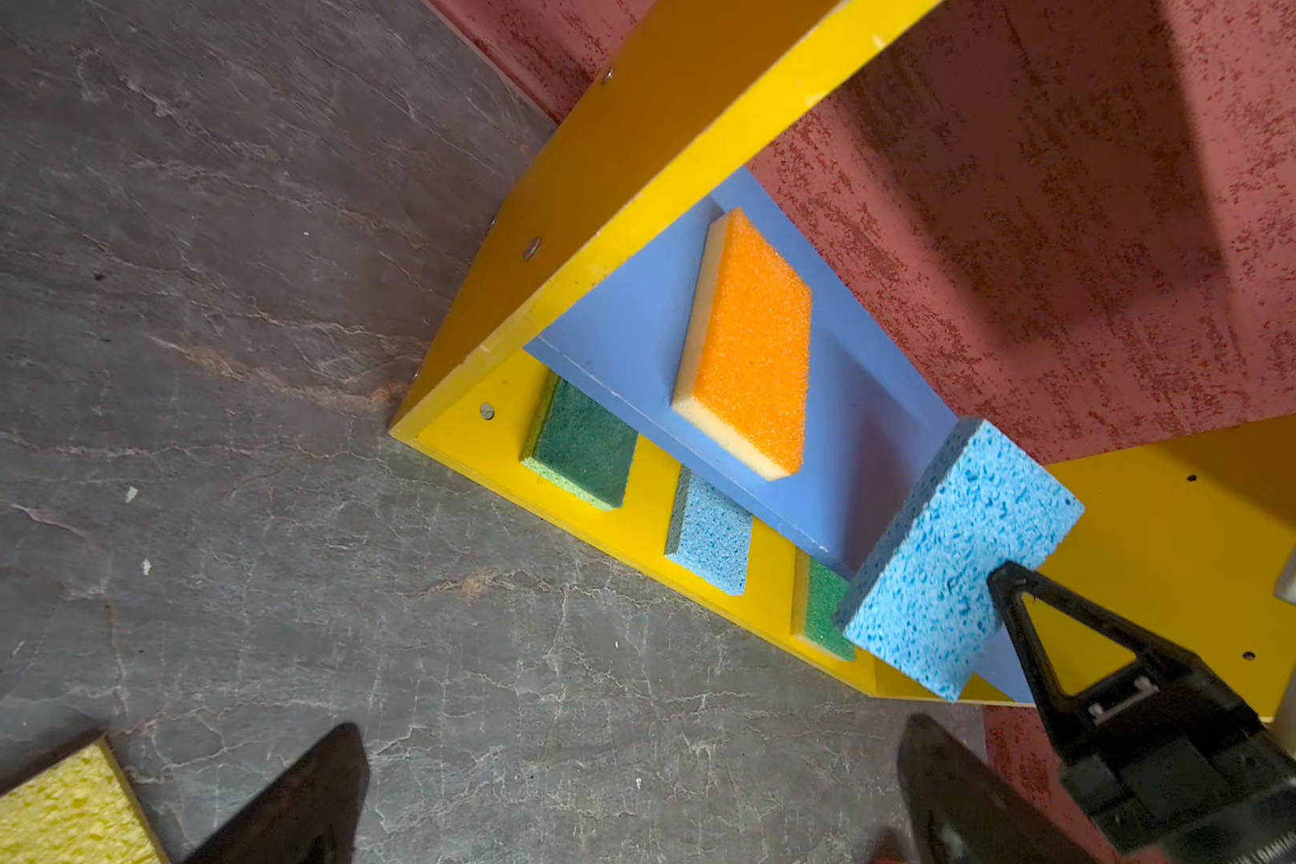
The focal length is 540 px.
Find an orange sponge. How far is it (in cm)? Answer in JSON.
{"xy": [742, 380], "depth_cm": 24.5}
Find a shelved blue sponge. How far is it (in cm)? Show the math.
Pixel: (986, 513)
Endpoints: (887, 662), (1028, 455)
Size in pixels = √((1028 − 887)² + (662 − 455)²) = 250 px
Physical size ≈ 11.7 cm
Depth = focal length × physical size ÷ size in pixels = 540 × 11.7 ÷ 250 = 25.3 cm
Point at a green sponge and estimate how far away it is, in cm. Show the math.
Pixel: (577, 450)
Endpoints: (534, 417), (628, 470)
Size in pixels = √((628 − 534)² + (470 − 417)²) = 108 px
Physical size ≈ 7.2 cm
Depth = focal length × physical size ÷ size in pixels = 540 × 7.2 ÷ 108 = 36.0 cm
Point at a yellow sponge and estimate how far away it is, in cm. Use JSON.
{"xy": [52, 854], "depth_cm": 18.0}
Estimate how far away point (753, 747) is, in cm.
41.9
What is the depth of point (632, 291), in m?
0.242
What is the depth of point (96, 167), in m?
0.244
